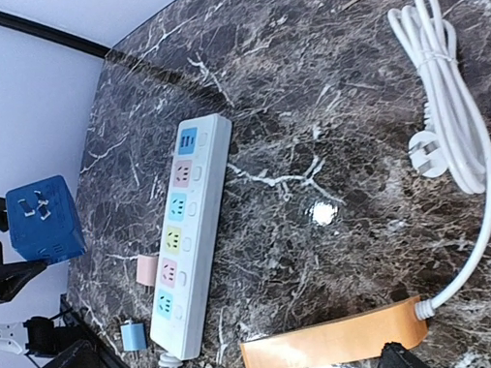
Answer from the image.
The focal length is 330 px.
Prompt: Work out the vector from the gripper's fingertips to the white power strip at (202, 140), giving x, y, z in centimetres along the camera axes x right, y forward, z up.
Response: (-4.2, 29.8, 11.9)

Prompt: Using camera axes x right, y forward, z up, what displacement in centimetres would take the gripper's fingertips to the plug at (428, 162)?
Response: (13.6, 11.7, 7.7)

